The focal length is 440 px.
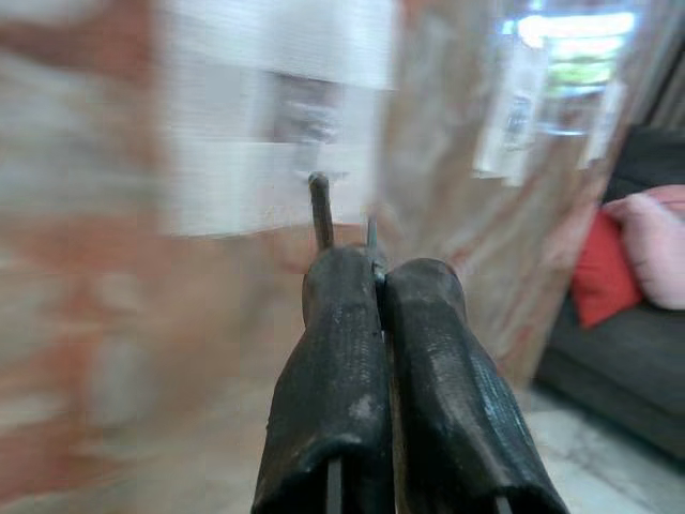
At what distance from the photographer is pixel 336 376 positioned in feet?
0.19

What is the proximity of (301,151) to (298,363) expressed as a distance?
111 mm

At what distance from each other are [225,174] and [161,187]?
2.2 cm

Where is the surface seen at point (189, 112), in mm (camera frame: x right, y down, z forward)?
(-45, -41, 123)

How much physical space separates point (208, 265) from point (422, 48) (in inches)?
5.30

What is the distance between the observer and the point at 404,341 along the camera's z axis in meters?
0.07

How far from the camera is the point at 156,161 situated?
12.2 cm

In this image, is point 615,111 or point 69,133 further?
point 615,111

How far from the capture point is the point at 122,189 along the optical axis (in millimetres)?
118

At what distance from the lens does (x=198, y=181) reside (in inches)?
5.26

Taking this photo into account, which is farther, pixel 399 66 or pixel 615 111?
pixel 615 111

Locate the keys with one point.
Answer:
(319,210)

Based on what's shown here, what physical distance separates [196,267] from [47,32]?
74 mm

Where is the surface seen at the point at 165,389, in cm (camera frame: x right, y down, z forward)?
(-6.4, 4.8, 15.4)

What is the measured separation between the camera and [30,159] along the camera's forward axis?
100 mm

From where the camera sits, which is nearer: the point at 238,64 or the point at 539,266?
the point at 238,64

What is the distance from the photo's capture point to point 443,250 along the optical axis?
0.29 metres

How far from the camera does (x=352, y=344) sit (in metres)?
0.06
